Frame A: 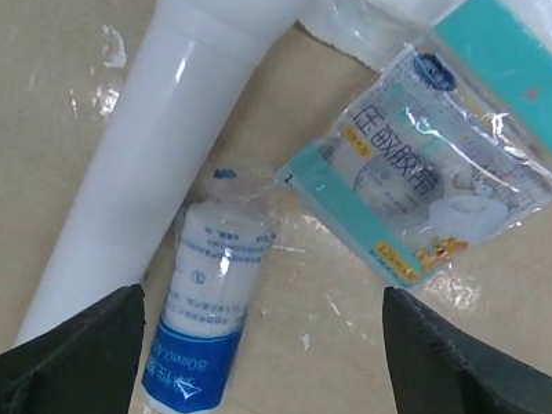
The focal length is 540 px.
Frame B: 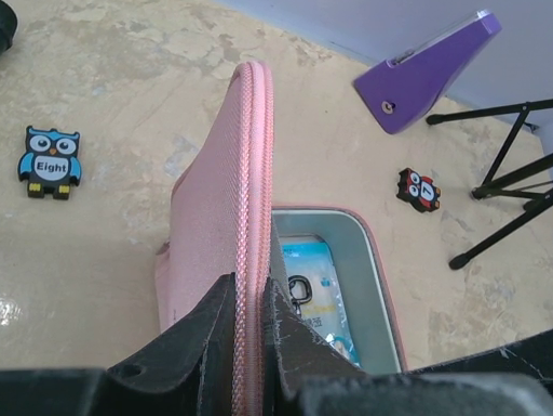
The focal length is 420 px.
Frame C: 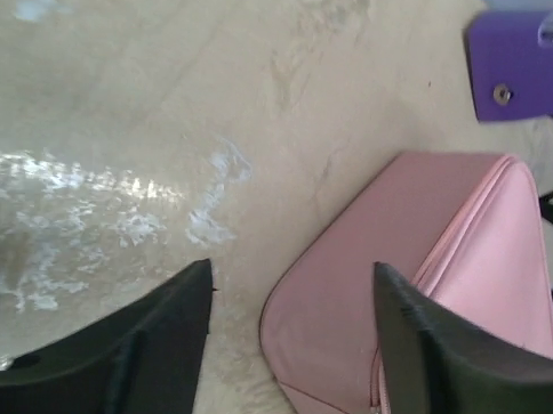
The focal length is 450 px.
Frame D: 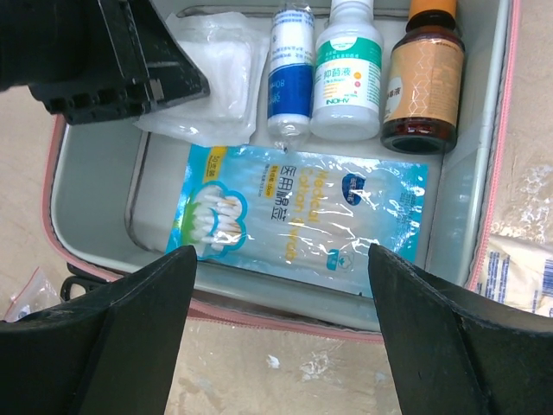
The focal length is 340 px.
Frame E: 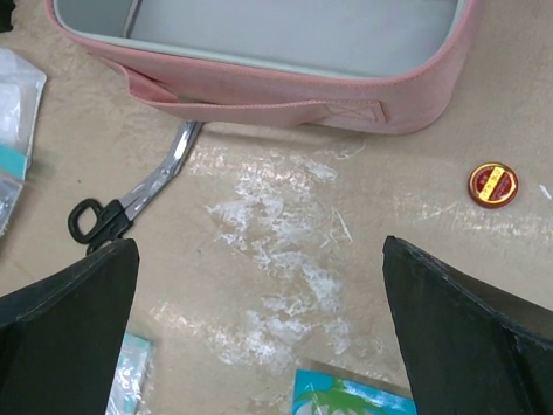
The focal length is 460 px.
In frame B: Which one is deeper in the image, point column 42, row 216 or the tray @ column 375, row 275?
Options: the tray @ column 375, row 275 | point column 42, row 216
the tray @ column 375, row 275
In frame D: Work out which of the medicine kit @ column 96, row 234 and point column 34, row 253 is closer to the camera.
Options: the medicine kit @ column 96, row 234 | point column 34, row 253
the medicine kit @ column 96, row 234
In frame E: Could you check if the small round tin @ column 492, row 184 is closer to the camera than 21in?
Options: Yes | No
Yes
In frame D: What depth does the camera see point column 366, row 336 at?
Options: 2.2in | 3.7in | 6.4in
6.4in
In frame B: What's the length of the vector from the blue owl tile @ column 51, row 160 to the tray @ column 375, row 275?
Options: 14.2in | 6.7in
14.2in
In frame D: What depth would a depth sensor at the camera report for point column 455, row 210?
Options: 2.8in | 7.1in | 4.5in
7.1in
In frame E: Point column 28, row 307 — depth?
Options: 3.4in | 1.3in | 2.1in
3.4in
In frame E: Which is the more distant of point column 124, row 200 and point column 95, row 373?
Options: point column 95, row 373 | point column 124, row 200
point column 124, row 200
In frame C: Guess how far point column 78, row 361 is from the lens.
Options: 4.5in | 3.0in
3.0in
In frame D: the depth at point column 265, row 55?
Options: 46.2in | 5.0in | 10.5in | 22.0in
10.5in
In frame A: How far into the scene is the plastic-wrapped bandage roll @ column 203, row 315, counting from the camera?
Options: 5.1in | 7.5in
7.5in
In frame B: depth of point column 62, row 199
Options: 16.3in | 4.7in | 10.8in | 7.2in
16.3in
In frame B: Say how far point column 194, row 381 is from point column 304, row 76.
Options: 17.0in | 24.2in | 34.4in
24.2in
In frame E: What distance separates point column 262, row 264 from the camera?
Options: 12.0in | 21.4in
12.0in
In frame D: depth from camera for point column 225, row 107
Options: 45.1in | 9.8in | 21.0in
9.8in
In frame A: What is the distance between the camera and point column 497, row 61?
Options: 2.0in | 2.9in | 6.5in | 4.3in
6.5in
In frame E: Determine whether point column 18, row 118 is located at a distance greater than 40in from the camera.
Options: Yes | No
No
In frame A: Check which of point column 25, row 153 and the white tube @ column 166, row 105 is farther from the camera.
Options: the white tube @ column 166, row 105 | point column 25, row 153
point column 25, row 153
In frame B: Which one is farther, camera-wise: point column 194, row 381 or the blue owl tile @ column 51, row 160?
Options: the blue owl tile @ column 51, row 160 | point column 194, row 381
the blue owl tile @ column 51, row 160
